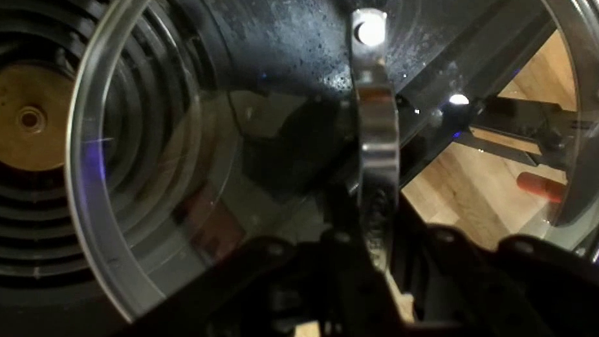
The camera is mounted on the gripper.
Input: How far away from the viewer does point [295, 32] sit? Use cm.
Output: 29.3 centimetres
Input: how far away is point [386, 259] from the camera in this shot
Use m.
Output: 0.154 metres
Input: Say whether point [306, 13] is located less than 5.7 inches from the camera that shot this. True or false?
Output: false
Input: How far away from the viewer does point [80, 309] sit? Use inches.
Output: 11.8 inches
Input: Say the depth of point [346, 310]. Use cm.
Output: 9.2 centimetres
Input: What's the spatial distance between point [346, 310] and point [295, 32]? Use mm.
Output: 231 millimetres
